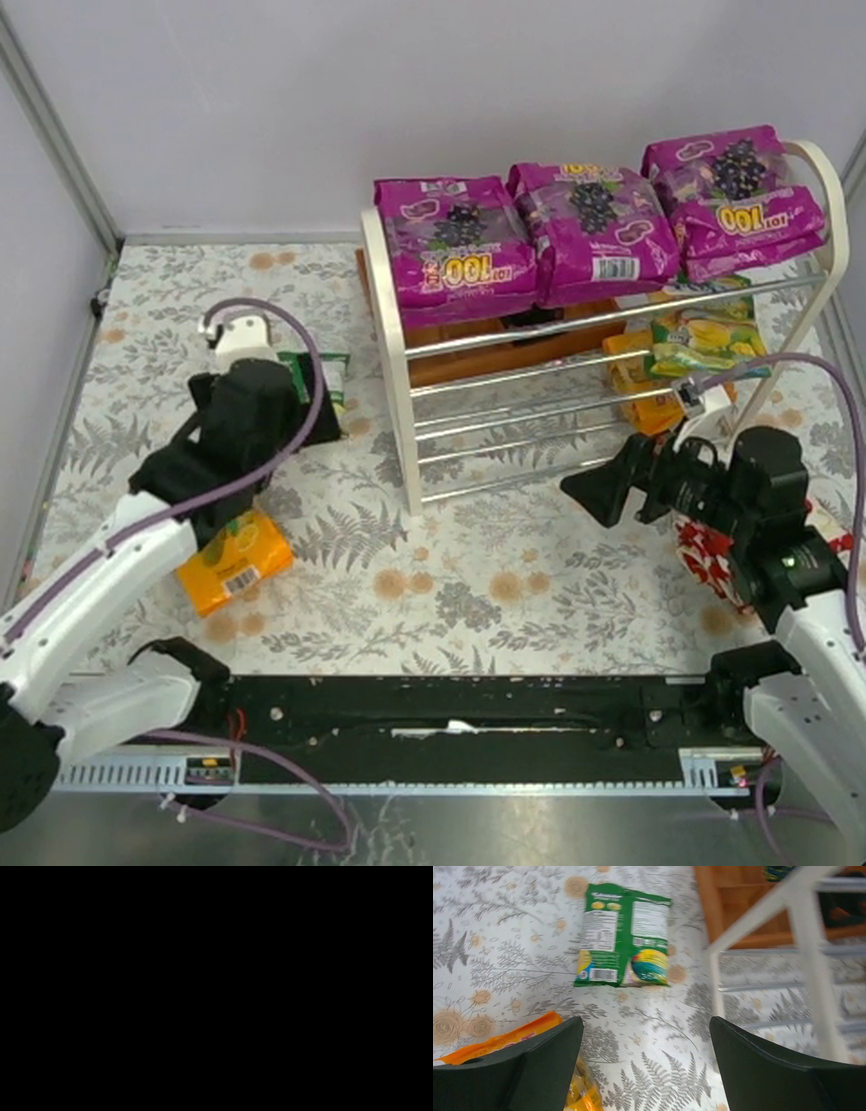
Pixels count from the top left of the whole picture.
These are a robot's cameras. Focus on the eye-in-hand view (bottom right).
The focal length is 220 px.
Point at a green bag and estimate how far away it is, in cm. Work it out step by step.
Pixel: (622, 942)
Edges: (581, 934), (667, 938)
Span in the image = √((667 − 581)² + (938 − 934)²) = 86 px
Real span ≈ 12.3 cm
Depth = focal length × real span / span in the image = 220 × 12.3 / 86 = 31.5 cm
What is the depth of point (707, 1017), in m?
0.337
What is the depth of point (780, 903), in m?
0.187
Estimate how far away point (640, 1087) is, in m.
0.305
